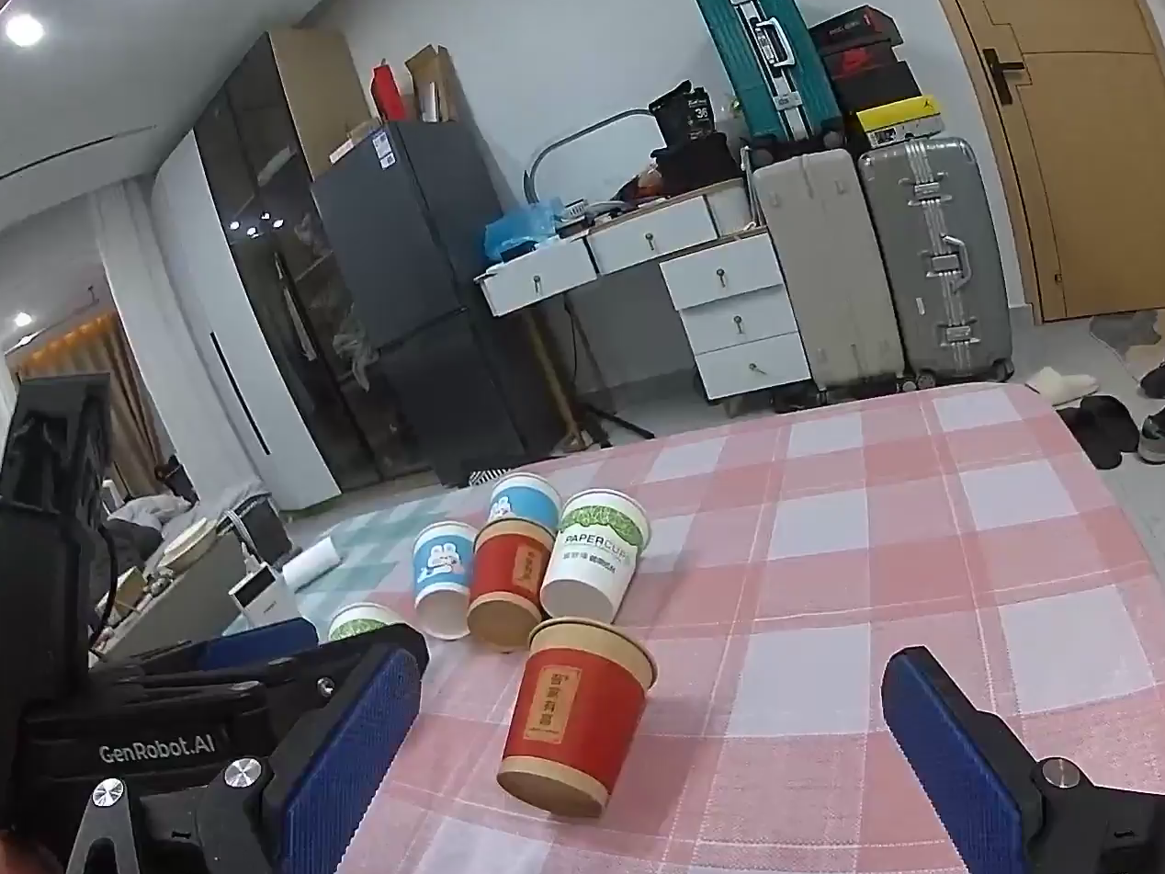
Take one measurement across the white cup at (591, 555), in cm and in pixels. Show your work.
Real size ≈ 5.9 cm
Endpoints: (555, 545), (635, 567)
Apparent size = √((635 - 555)² + (567 - 545)²) = 83 px
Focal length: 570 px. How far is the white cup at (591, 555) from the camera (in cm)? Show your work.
Distance = focal length × real size / apparent size = 570 × 5.9 / 83 = 40.5 cm
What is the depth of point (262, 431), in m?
2.685
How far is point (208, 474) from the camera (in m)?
2.577
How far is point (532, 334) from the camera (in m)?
2.104
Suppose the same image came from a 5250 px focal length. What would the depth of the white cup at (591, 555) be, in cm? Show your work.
Distance = focal length × real size / apparent size = 5250 × 5.9 / 83 = 373.2 cm
